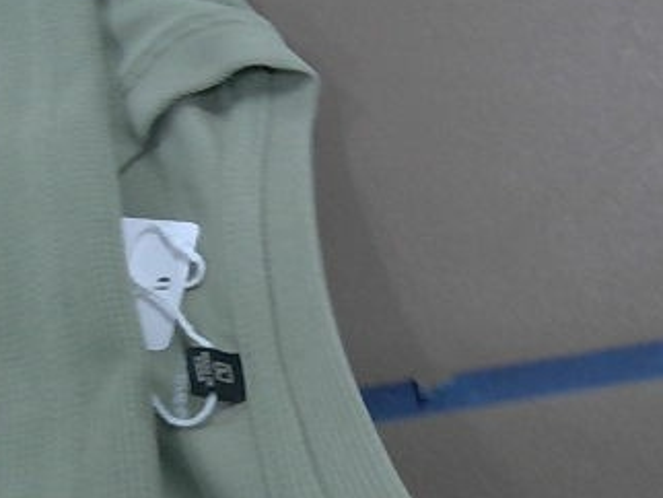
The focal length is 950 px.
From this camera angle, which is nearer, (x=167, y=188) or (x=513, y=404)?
(x=513, y=404)

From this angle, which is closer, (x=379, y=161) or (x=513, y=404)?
(x=513, y=404)

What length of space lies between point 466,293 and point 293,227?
50mm

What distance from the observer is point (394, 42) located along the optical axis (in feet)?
0.98

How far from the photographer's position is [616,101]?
0.894ft

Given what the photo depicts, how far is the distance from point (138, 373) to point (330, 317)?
4.8 centimetres

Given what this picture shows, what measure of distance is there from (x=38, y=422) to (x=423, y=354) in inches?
3.82

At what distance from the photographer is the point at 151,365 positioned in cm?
23.7

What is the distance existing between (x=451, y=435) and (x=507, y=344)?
2.8 cm

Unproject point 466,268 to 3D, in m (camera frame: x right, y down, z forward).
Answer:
(0.037, 0.005, 0.256)

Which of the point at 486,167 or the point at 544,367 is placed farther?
the point at 486,167

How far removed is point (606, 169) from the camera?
0.26m

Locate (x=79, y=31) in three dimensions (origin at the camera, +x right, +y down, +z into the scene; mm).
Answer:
(-72, -62, 278)

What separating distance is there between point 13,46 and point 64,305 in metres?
0.09

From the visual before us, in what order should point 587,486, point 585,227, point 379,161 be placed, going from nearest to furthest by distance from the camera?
point 587,486 → point 585,227 → point 379,161

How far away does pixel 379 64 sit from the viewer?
0.29m

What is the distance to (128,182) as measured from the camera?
26.2cm

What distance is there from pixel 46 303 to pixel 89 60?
0.07 meters

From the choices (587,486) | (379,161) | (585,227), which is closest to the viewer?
(587,486)

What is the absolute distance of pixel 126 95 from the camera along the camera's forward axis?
10.59 inches

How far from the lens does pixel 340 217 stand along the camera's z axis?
27.1 cm

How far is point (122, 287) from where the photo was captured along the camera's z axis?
24.1 centimetres

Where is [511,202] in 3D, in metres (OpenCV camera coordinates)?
(0.050, -0.013, 0.263)
